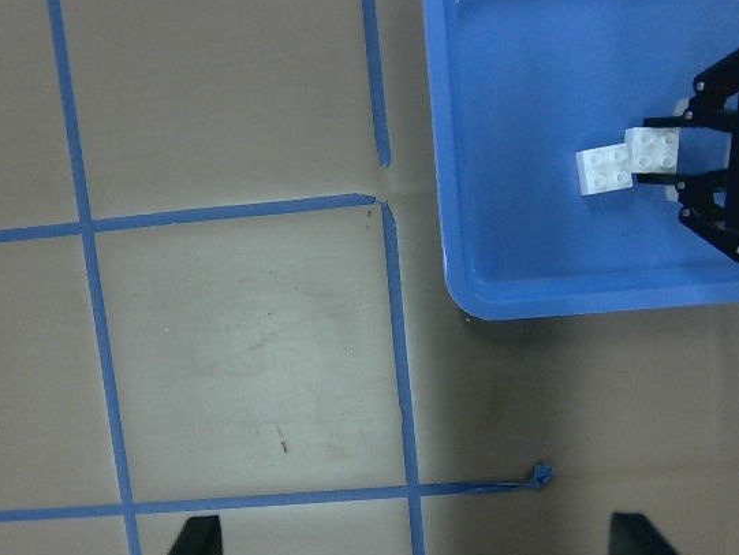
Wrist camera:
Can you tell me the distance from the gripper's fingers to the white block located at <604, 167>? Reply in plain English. The distance from the fingertips to the white block located at <604, 167> is 36.6 cm.
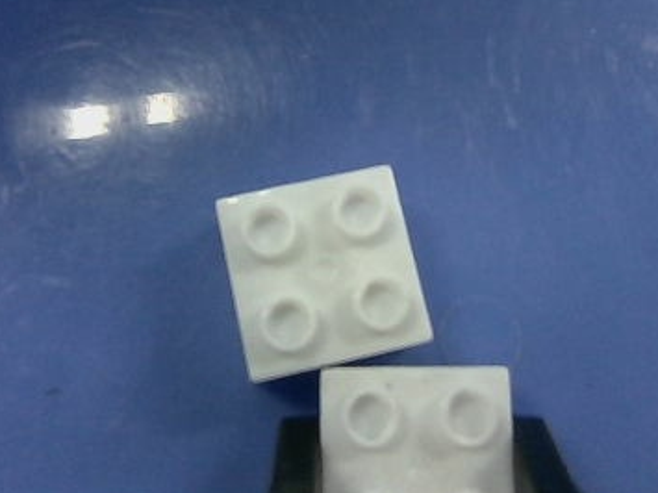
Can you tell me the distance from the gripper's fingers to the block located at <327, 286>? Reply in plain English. The distance from the fingertips to the block located at <327, 286> is 4.1 cm.
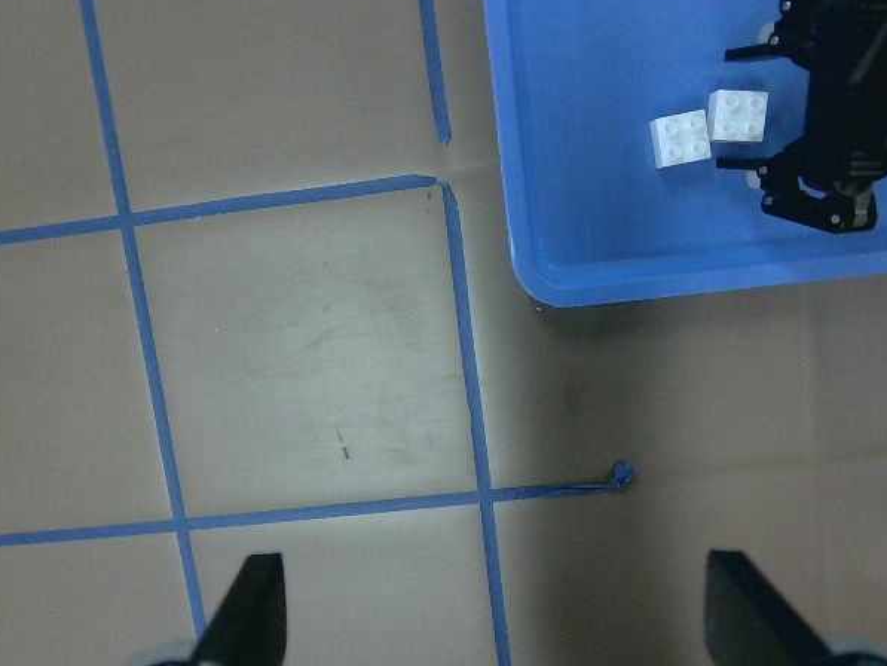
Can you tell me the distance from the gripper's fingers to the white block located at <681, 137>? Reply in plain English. The distance from the fingertips to the white block located at <681, 137> is 37.2 cm.
